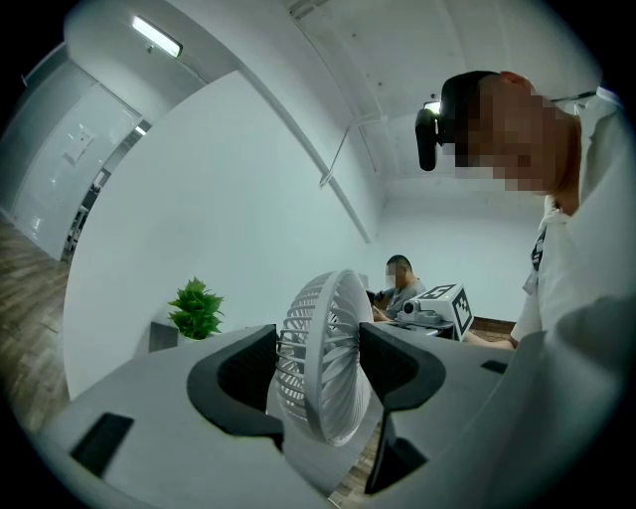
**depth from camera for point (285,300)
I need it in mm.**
1040 millimeters

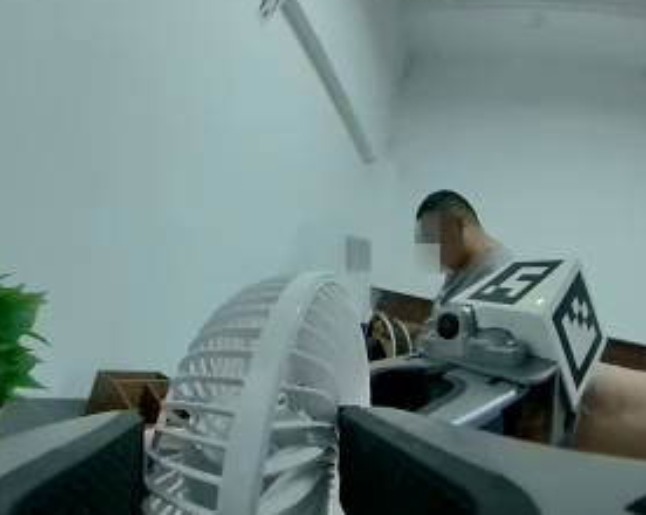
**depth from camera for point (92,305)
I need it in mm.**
673 millimeters

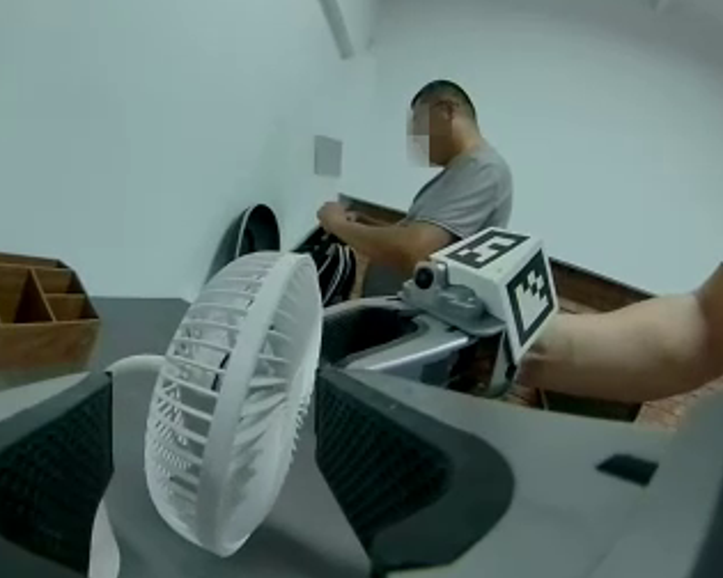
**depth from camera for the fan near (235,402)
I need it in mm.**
102 millimeters

